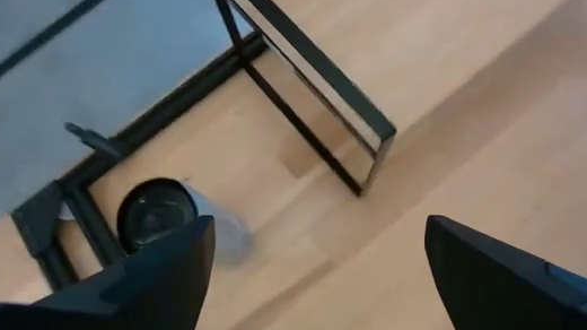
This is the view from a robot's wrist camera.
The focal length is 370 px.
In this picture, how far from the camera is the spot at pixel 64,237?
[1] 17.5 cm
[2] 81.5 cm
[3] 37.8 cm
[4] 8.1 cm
[3] 37.8 cm
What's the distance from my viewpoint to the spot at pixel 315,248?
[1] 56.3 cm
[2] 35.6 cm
[2] 35.6 cm
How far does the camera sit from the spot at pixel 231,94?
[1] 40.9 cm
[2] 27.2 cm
[1] 40.9 cm
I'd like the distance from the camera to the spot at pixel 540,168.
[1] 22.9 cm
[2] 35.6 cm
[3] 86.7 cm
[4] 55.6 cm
[2] 35.6 cm
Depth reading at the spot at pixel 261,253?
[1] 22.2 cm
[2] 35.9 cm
[2] 35.9 cm
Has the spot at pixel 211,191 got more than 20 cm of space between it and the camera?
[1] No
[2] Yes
[2] Yes
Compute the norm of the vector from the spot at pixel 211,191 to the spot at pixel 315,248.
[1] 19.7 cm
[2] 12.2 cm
[2] 12.2 cm
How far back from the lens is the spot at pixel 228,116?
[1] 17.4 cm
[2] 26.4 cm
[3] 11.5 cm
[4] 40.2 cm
[4] 40.2 cm
